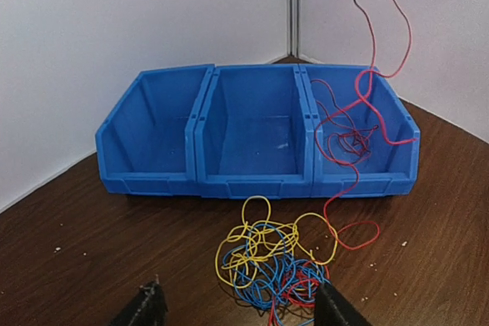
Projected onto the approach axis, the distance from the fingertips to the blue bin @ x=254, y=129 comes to 439 mm.
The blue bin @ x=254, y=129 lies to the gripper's right.
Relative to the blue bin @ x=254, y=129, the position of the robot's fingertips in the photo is lower.
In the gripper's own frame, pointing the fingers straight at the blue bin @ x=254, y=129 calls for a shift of 29 mm right and 92 mm down.
